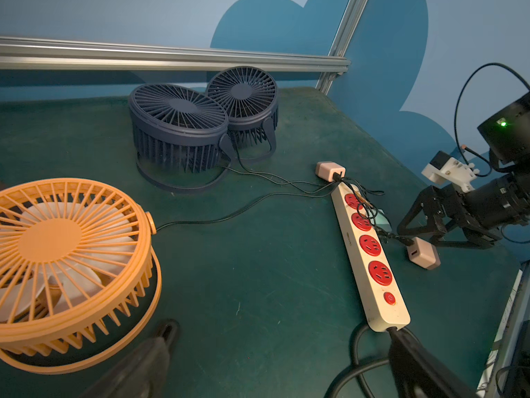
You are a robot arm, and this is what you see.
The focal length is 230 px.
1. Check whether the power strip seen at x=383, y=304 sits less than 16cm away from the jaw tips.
no
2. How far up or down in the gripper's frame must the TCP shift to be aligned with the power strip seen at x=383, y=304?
down by 15.4cm
